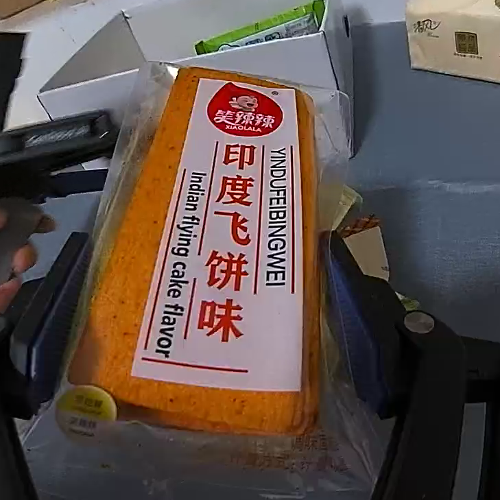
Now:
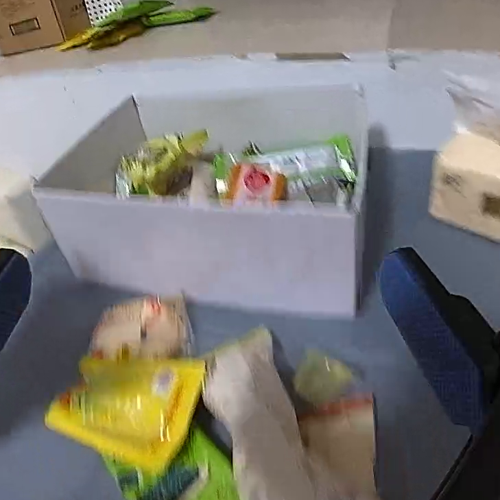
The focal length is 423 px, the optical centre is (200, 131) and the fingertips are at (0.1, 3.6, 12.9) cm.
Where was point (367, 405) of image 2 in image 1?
[374, 227]
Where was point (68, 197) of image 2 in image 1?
[68, 83]
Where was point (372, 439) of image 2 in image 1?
[383, 254]
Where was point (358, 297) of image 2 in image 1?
[353, 143]
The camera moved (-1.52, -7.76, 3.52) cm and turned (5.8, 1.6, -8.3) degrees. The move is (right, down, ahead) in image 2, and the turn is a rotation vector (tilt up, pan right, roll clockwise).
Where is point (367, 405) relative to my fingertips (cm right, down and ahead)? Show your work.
In image 1: (374, 227)
Lens distortion: too large to triangulate
Depth by eye ≈ 22.0 cm
Right of the camera ≈ 11.0 cm
Down from the camera ≈ 18.1 cm
From the fingertips = (right, down, depth) − fingertips = (11.0, 18.1, 22.0) − (0.1, 3.6, 12.9) = (10.9, 14.5, 9.1) cm
Between the fingers? no
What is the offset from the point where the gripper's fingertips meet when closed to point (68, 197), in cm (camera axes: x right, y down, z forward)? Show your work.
In image 1: (68, 83)
Lens distortion: small
With the camera's turn undone = (68, 83) rotated by (-5.8, -1.6, 8.3) degrees = (61, 106)
Parallax in y = 106 − 197 = -91 px
Pixels from centre = 106 − 131 = -25 px
Depth = (focal length × move down − pixels from centre × move ahead) / parallax = (423 × (-7.76) − (-25) × 3.52) / (-91) = (-3282.48 − (-88)) / (-91) = -3194.48 / (-91) = 35.1 cm
Right of the camera ≈ -11.5 cm
Down from the camera ≈ 5.7 cm
From the fingertips = (right, down, depth) − fingertips = (-11.5, 5.7, 35.1) − (0.1, 3.6, 12.9) = (-11.6, 2.1, 22.2) cm
Between the fingers? no
